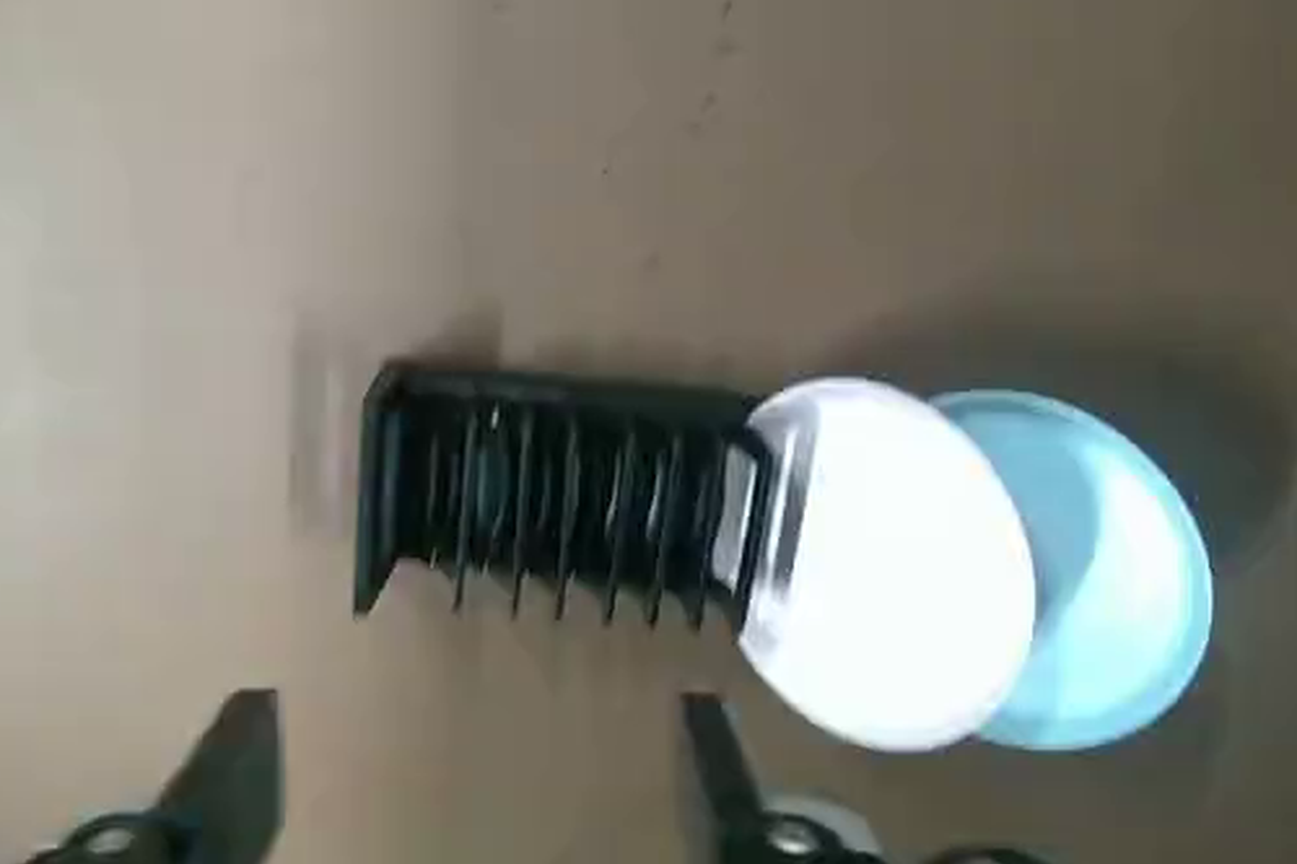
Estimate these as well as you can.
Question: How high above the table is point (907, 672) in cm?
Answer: 8.9 centimeters

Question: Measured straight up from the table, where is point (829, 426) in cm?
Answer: 3.7 centimeters

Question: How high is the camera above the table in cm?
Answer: 54.6 centimeters

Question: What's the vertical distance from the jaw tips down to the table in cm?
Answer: 41.1 centimeters

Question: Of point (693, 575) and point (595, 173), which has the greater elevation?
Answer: Point (693, 575)

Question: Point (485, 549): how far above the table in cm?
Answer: 3.4 centimeters

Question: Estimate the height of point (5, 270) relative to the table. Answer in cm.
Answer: 0.0 centimeters

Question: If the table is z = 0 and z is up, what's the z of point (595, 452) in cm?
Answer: 3.6 centimeters

